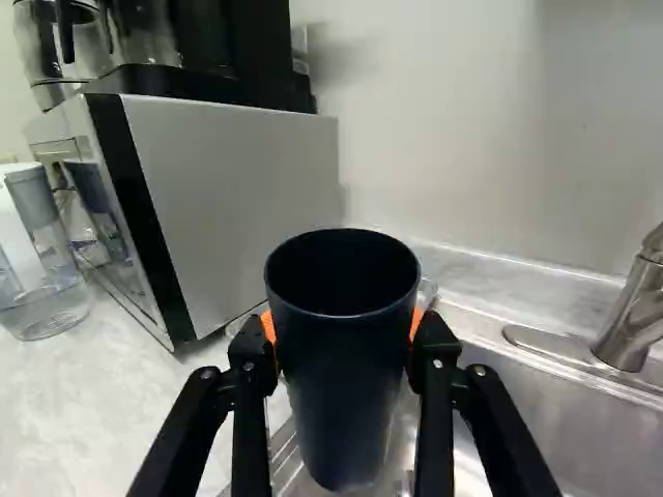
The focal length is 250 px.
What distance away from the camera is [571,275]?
0.377m

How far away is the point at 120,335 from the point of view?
0.387 metres

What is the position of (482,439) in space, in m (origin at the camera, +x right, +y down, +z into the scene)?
(0.061, 0.077, 0.103)

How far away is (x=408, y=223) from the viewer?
1.704ft

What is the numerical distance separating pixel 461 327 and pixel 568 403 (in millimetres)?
152

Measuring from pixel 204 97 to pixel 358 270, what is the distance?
0.988 ft

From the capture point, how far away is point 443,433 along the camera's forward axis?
9.2 cm

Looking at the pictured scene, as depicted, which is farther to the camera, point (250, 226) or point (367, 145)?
point (367, 145)

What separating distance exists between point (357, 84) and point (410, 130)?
14.5 centimetres

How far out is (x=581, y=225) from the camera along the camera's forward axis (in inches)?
14.43

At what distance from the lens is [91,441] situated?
0.800ft

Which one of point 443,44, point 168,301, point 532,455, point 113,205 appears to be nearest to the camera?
point 532,455

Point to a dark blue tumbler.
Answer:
(343,383)

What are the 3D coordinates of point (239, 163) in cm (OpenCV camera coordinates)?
(-13.3, -12.6, 32.4)

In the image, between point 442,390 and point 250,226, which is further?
point 250,226

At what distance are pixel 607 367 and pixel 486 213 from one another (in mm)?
268

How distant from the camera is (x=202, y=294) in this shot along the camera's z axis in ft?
1.064

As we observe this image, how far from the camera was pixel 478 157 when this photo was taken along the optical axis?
1.355 feet
